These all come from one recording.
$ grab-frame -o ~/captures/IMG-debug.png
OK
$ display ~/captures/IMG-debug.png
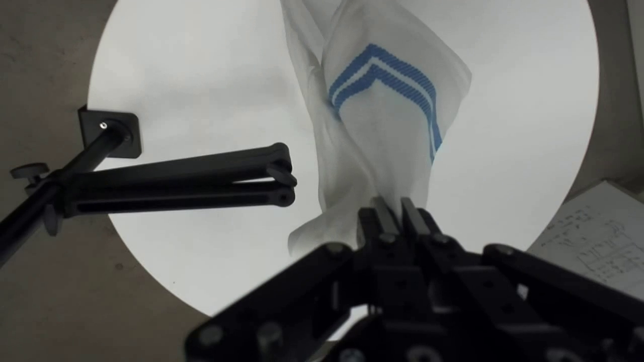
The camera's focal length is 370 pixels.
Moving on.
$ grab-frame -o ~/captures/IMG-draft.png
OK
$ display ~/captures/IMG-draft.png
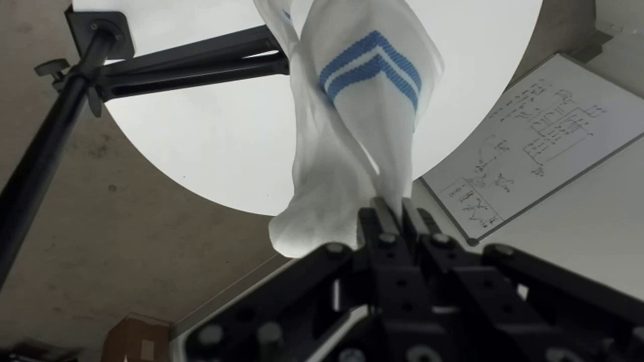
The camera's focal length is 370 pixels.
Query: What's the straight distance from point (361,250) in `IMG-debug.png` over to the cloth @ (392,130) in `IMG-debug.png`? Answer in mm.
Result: approximately 70 millimeters
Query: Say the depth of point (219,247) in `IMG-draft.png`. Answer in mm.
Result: approximately 2050 millimeters
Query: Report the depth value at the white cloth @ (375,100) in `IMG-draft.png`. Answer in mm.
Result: approximately 185 millimeters
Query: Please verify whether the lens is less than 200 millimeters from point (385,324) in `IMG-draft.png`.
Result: yep
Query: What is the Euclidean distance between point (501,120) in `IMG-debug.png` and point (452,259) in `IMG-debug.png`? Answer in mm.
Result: approximately 614 millimeters
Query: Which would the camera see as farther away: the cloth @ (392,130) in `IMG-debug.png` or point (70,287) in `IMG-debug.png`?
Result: point (70,287) in `IMG-debug.png`
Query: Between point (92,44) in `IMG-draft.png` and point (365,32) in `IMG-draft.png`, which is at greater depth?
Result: point (92,44) in `IMG-draft.png`
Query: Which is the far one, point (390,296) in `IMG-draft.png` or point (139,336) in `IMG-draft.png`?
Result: point (139,336) in `IMG-draft.png`
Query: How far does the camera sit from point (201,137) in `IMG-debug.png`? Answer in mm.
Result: approximately 616 millimeters
